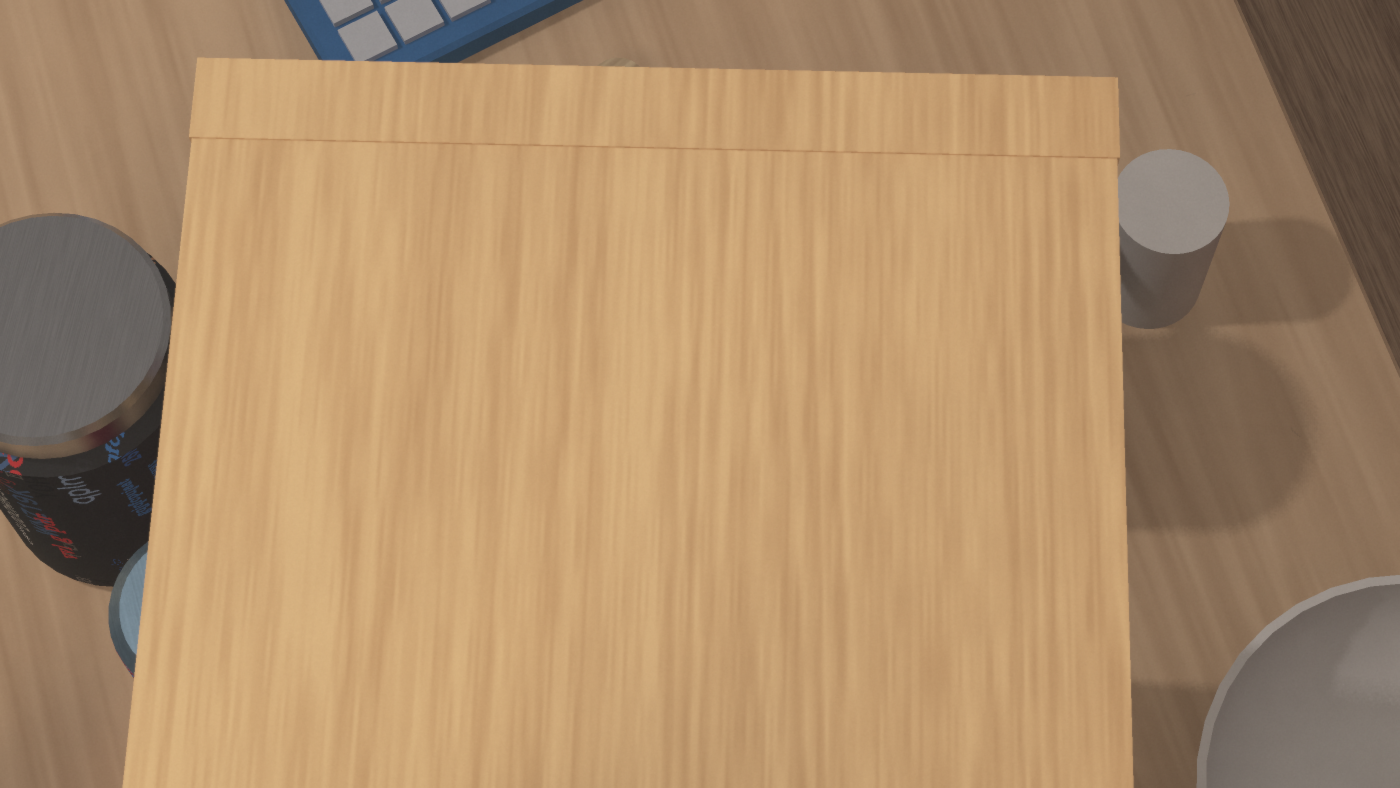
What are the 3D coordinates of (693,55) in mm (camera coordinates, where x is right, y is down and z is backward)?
(-2, -124, -1056)

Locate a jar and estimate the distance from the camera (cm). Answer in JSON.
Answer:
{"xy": [80, 390], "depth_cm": 86.5}

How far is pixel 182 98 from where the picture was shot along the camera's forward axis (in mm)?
1052

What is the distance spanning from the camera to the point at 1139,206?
37.84 inches

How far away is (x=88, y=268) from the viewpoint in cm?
88.0

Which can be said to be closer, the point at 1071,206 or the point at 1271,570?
the point at 1071,206

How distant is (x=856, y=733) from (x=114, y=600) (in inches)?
14.63

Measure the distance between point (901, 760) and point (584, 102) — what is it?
148 mm

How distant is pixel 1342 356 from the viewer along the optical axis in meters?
1.009

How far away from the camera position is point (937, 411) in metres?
0.552

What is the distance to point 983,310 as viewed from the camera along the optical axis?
1.837 ft

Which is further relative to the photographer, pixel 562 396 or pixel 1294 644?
pixel 1294 644

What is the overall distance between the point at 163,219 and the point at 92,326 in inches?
6.56

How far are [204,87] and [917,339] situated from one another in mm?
152

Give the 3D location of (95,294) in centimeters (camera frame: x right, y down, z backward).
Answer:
(-18.4, -3.0, -87.7)

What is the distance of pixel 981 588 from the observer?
0.539 m

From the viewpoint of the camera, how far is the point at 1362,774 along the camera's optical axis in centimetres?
94.9
